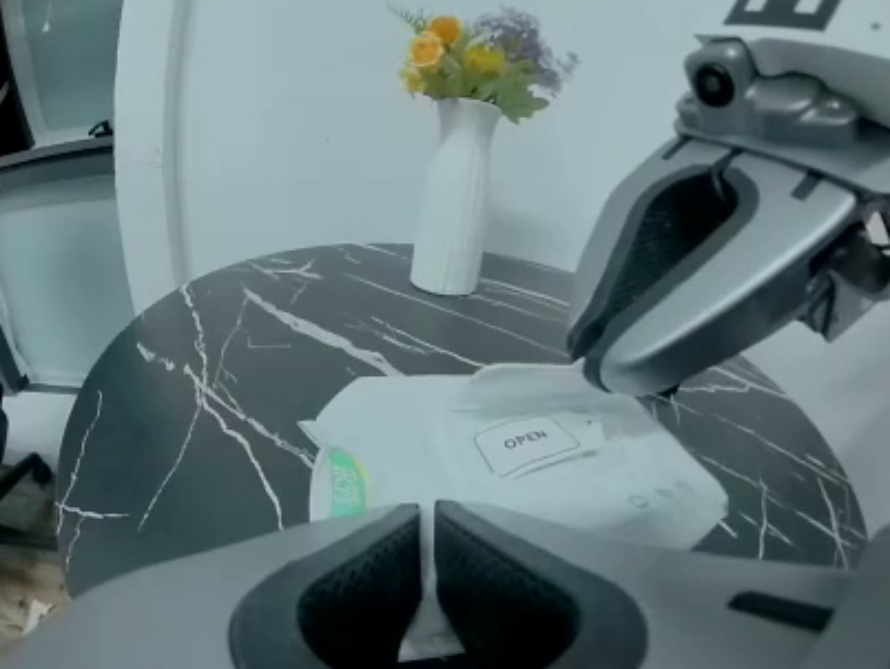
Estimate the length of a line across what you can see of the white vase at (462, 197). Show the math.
True size ≈ 7.7 cm
Edges: (424, 192), (486, 201)
Size in pixels = √((486 - 424)² + (201 - 192)²) = 63 px
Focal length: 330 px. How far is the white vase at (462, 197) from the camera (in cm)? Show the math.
Distance from the camera = focal length × true size / size in pixels = 330 × 7.7 / 63 = 40.3 cm
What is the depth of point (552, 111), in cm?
61.5
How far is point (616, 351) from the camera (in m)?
0.10
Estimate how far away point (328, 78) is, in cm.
51.2
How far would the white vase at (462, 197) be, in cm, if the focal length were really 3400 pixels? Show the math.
Distance from the camera = focal length × true size / size in pixels = 3400 × 7.7 / 63 = 415.6 cm
